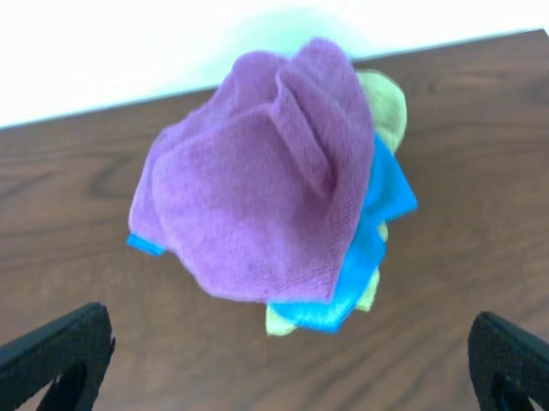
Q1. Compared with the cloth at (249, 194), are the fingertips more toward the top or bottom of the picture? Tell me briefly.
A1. The fingertips are nearer the bottom of the picture than the cloth at (249, 194).

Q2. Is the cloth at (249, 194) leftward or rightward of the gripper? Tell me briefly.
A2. left

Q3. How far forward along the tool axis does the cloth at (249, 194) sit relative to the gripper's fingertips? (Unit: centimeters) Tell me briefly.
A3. Roughly 17.6 centimeters.

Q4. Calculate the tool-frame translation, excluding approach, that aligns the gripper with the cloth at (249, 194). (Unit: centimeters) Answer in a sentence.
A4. You'd move 2.9 centimeters left and 3.5 centimeters down.

